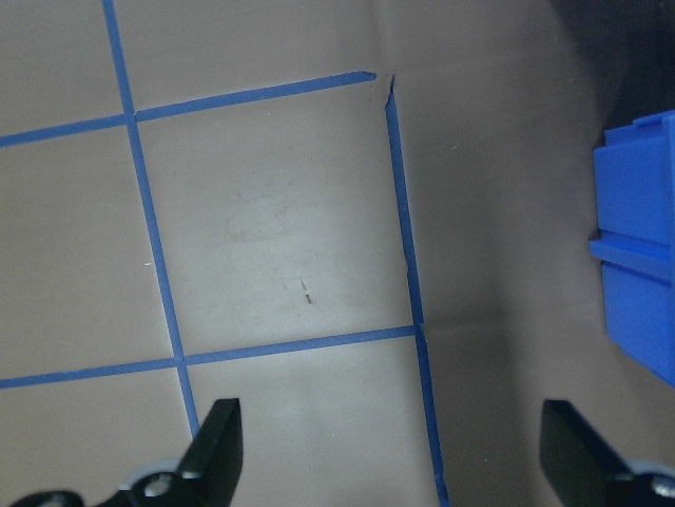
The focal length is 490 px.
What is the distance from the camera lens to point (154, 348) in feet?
1.610

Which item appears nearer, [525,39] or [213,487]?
[213,487]

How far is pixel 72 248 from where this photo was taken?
48.0 cm

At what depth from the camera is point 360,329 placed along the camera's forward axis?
1.553ft

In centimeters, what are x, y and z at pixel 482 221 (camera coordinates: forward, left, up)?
(45.0, -13.0, 3.0)

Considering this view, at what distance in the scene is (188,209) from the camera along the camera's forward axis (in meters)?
0.467

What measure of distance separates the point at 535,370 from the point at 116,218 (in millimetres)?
429

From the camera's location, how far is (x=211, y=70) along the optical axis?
0.445 m

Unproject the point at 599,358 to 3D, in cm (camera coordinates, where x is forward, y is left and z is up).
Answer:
(46.2, -24.4, -9.9)

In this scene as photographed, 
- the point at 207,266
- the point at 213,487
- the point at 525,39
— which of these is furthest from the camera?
the point at 207,266

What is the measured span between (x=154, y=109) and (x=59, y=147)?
10.1 cm

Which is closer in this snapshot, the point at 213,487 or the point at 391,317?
the point at 213,487

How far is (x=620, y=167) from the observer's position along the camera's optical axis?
38.5 cm

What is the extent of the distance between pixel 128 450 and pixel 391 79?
17.96 inches

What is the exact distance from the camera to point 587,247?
447 millimetres

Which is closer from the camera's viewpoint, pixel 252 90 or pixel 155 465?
pixel 252 90

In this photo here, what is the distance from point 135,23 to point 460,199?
0.337 metres

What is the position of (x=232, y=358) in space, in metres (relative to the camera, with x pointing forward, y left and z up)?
(0.487, 0.109, -0.104)

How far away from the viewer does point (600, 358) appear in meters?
0.461

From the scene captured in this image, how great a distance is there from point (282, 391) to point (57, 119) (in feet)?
1.111

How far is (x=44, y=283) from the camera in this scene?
488mm

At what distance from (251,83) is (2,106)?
24.2 centimetres

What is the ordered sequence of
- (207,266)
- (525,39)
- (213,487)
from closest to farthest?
(213,487), (525,39), (207,266)
